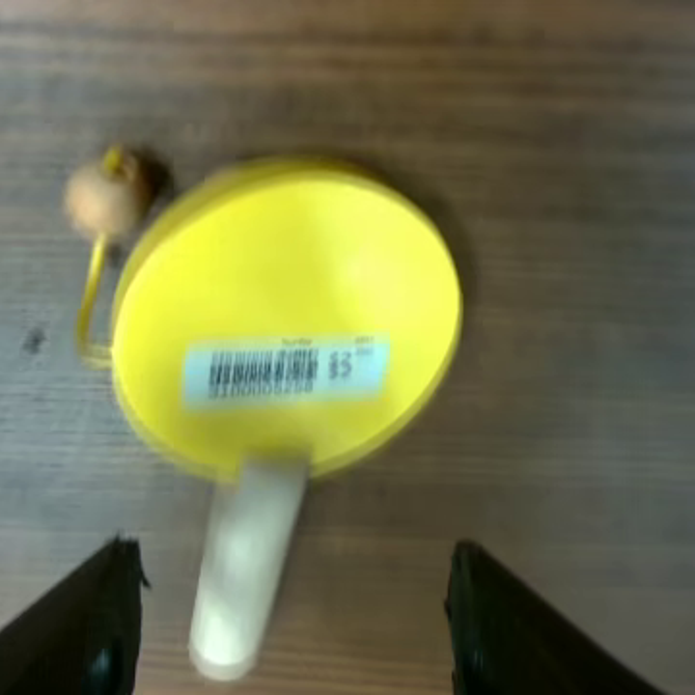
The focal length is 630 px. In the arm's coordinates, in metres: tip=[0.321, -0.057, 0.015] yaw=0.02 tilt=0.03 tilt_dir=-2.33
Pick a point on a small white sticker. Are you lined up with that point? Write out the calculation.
Small white sticker: at (244, 373)
Where the gripper would land: (295, 512)
Offset right in the image ≈ -0.007 m
Offset up in the image ≈ 0.029 m
Image right, in the arm's axes = (cos(yaw), sin(yaw)) = (cos(0.02), sin(0.02)) = (1.000, 0.020)
Image up, in the arm's axes = (-sin(yaw), cos(yaw)) = (-0.020, 1.000)
Move = offset right × image right + offset up × image up = -0.007 × (1.000, 0.020) + 0.029 × (-0.020, 1.000) = (-0.008, 0.029) m
Target = tip + move = (0.321, -0.057) + (-0.008, 0.029) = (0.313, -0.028) m
Length of the move = √((-0.008)² + 0.029²) = 0.030 m
Lined up (within 0.02 m)? 0.030 ≥ 0.02, so no
